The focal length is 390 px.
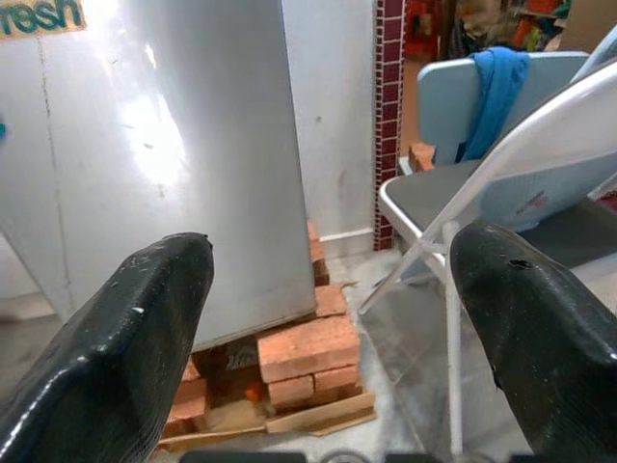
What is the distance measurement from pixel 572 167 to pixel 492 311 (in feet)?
1.896

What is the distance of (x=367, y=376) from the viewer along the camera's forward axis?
936 mm

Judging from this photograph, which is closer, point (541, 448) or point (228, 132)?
point (541, 448)

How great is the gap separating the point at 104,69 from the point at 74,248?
10.44 inches

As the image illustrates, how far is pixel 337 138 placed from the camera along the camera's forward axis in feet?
3.478

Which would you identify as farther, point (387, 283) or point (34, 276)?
point (387, 283)

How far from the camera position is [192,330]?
90mm

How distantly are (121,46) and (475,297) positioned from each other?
20.30 inches

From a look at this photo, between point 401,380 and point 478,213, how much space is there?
46.6cm

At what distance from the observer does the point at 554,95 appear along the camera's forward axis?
0.396m

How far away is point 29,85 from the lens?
45.9cm

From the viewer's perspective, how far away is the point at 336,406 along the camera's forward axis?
836mm

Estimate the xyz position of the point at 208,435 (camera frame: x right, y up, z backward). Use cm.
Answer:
(-21.0, -42.4, -81.9)

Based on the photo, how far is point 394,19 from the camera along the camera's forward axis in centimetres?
91.1

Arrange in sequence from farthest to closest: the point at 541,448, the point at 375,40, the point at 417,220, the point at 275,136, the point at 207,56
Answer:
the point at 375,40
the point at 417,220
the point at 275,136
the point at 207,56
the point at 541,448

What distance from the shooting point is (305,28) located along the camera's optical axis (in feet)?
2.947

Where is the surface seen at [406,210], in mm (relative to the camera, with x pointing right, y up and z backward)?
(190, 42, -773)
